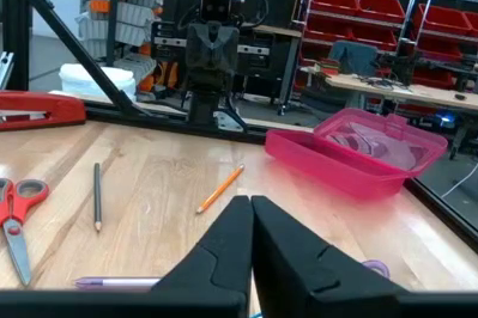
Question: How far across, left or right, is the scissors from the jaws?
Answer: 22.9 cm to the left.

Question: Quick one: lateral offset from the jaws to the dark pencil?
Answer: 16.4 cm to the left.

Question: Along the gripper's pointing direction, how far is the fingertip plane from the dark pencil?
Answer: About 38.4 cm.

